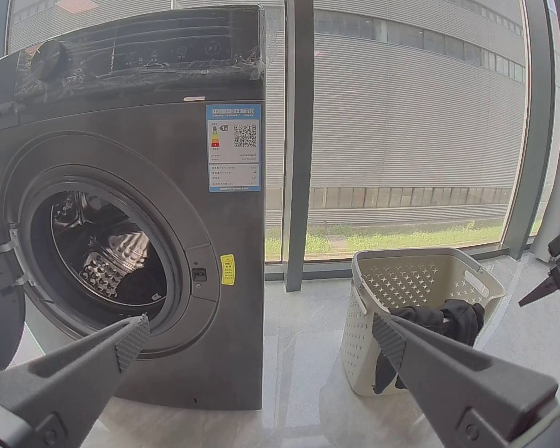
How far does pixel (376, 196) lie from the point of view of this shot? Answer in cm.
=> 106.1 cm
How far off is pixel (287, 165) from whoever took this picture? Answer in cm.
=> 87.4 cm
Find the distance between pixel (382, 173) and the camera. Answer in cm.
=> 101.5 cm
